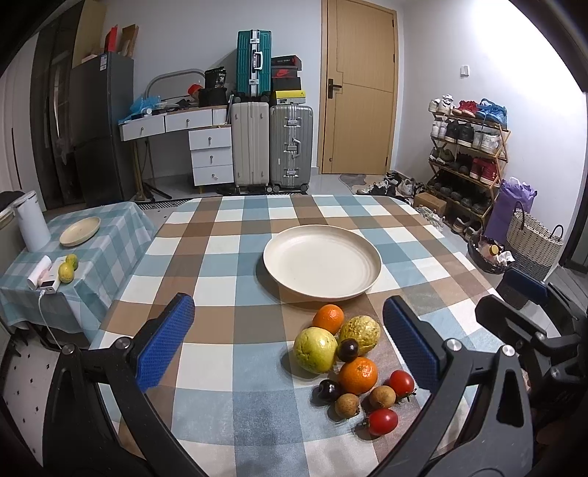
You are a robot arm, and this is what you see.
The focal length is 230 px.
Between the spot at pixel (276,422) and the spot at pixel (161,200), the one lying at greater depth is the spot at pixel (161,200).
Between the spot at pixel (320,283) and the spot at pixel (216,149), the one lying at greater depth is the spot at pixel (216,149).
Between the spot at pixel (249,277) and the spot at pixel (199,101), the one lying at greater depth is the spot at pixel (199,101).
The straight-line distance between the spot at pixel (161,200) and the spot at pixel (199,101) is 92 cm.
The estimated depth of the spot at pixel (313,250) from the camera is 42 cm.
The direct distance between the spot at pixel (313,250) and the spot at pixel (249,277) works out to 13 cm.
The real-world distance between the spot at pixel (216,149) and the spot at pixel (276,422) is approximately 183 cm.
